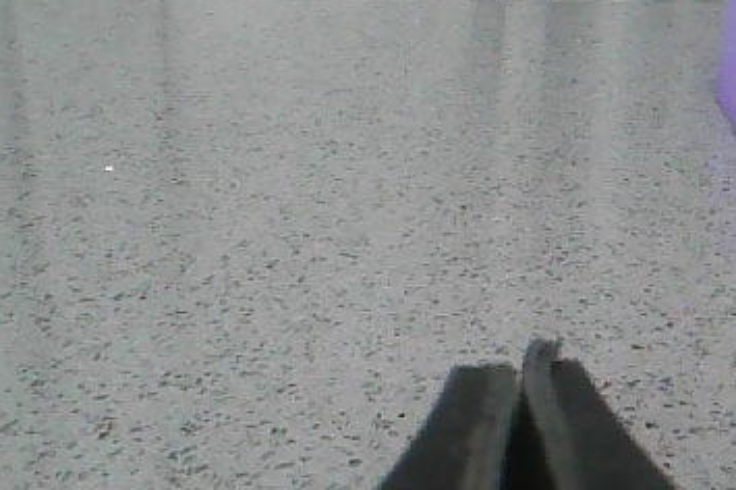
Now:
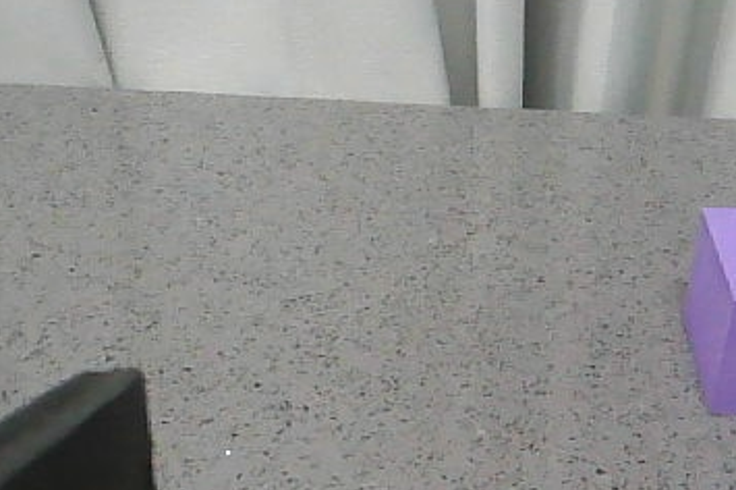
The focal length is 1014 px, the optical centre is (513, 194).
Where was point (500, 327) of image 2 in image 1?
[537, 105]
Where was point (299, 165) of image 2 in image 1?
[337, 27]
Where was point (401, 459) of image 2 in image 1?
[444, 170]
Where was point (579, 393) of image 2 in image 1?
[617, 137]
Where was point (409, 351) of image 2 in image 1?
[448, 118]
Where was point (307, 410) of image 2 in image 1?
[351, 145]
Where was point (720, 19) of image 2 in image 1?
out of view
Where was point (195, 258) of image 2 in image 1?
[239, 72]
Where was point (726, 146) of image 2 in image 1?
out of view
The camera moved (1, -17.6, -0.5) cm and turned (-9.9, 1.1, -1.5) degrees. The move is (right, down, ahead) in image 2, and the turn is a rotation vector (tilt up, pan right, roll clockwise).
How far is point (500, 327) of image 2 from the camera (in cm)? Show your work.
In image 1: (537, 105)
Lens distortion: small
Corrected for the turn = (537, 105) rotated by (9.9, -1.1, 1.5) degrees = (523, -76)
Disparity in y = -76 - 327 = -403 px
Pixels from centre = -76 - 194 = -270 px
Depth = (focal length * move down - pixels from centre * move ahead) / disparity = (1014 * (-17.6) - (-270) * (-0.5)) / (-403) = (-17846.4 - 135) / (-403) = -17981.4 / (-403) = 44.6 cm
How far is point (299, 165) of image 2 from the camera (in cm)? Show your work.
In image 1: (337, 27)
Lens distortion: small
Corrected for the turn = (337, 27) rotated by (9.9, -1.1, 1.5) degrees = (315, -166)
Disparity in y = -166 - 165 = -331 px
Pixels from centre = -166 - 194 = -360 px
Depth = (focal length * move down - pixels from centre * move ahead) / disparity = (1014 * (-17.6) - (-360) * (-0.5)) / (-331) = (-17846.4 - 180) / (-331) = -18026.4 / (-331) = 54.5 cm
